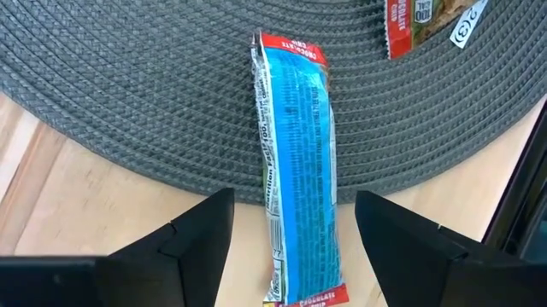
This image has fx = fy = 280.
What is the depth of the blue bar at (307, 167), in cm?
12.4
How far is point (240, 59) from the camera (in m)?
0.129
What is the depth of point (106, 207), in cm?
12.4
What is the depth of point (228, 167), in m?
0.132
